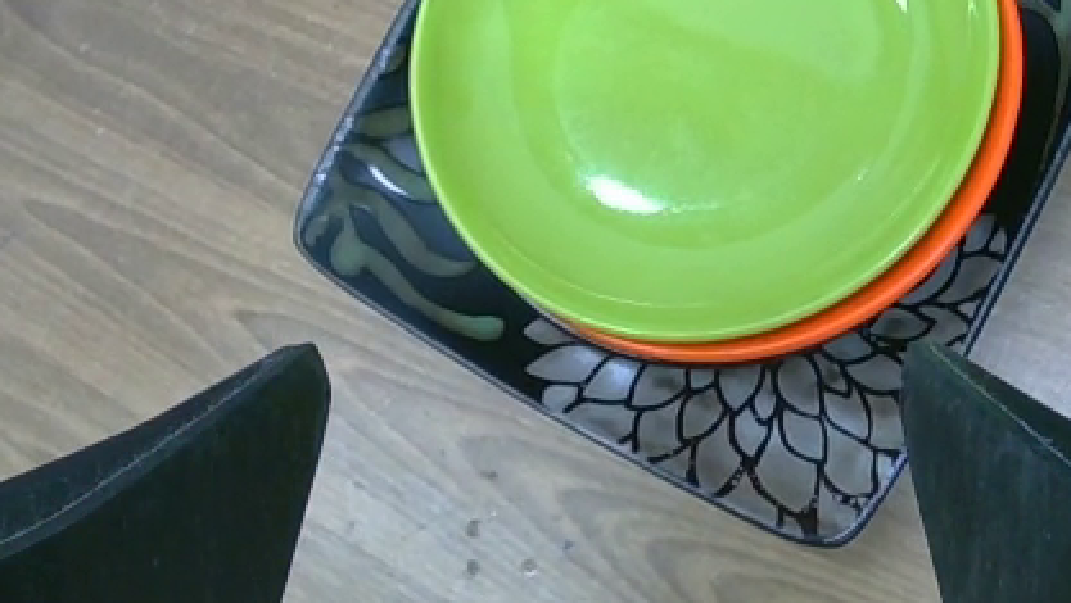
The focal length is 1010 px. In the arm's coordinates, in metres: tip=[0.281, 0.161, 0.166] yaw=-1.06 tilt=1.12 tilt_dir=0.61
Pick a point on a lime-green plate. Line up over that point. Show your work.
Lime-green plate: pixel (702, 83)
Spot straight below the gripper: (726, 422)
Gap right in the picture ≈ 0.000 m
Gap up in the picture ≈ 0.086 m
Picture right, in the arm's axes = (cos(yaw), sin(yaw)) = (cos(-1.06), sin(-1.06)) = (0.489, -0.872)
Picture up, in the arm's axes = (-sin(yaw), cos(yaw)) = (0.872, 0.489)
Move = gap right * picture right + gap up * picture up = 0.000 * (0.489, -0.872) + 0.086 * (0.872, 0.489) = (0.075, 0.042) m
Goal = tip + move = (0.281, 0.161) + (0.075, 0.042) = (0.356, 0.203) m
Length of the move = sqrt(0.075^2 + 0.042^2) = 0.086 m
Lined up before the move (within 0.02 m)? 0.086 >= 0.02, so no
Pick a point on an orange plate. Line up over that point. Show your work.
Orange plate: pixel (918, 263)
Spot straight below the gripper: (726, 422)
Gap right in the picture ≈ 0.051 m
Gap up in the picture ≈ 0.033 m
Picture right, in the arm's axes = (cos(yaw), sin(yaw)) = (cos(-1.06), sin(-1.06)) = (0.489, -0.872)
Picture up, in the arm's axes = (-sin(yaw), cos(yaw)) = (0.872, 0.489)
Move = gap right * picture right + gap up * picture up = 0.051 * (0.489, -0.872) + 0.033 * (0.872, 0.489) = (0.054, -0.028) m
Goal = tip + move = (0.281, 0.161) + (0.054, -0.028) = (0.335, 0.133) m
Length of the move = sqrt(0.054^2 + (-0.028)^2) = 0.061 m
Lined up before the move (within 0.02 m)? 0.061 >= 0.02, so no
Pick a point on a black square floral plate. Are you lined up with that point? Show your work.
Black square floral plate: pixel (792, 442)
Spot straight below the gripper: (726, 422)
Gap right in the picture ≈ 0.018 m
Gap up in the picture ≈ -0.005 m
Picture right, in the arm's axes = (cos(yaw), sin(yaw)) = (cos(-1.06), sin(-1.06)) = (0.489, -0.872)
Picture up, in the arm's axes = (-sin(yaw), cos(yaw)) = (0.872, 0.489)
Move = gap right * picture right + gap up * picture up = 0.018 * (0.489, -0.872) + (-0.005) * (0.872, 0.489) = (0.004, -0.018) m
Goal = tip + move = (0.281, 0.161) + (0.004, -0.018) = (0.285, 0.143) m
Length of the move = sqrt(0.004^2 + (-0.018)^2) = 0.018 m
Lined up (within 0.02 m)? 0.018 < 0.02, so yes
